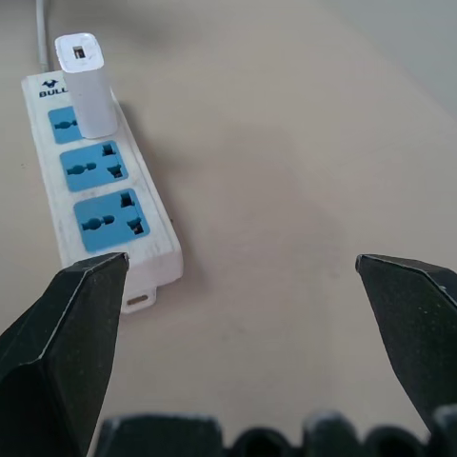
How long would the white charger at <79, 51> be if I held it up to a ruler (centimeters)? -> Roughly 5.8 cm
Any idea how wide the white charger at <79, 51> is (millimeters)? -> Roughly 21 mm
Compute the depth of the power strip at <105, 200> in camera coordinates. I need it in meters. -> Roughly 0.203 m
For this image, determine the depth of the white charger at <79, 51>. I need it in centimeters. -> Roughly 20.7 cm
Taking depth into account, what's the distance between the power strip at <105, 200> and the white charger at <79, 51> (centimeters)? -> Roughly 8.5 cm
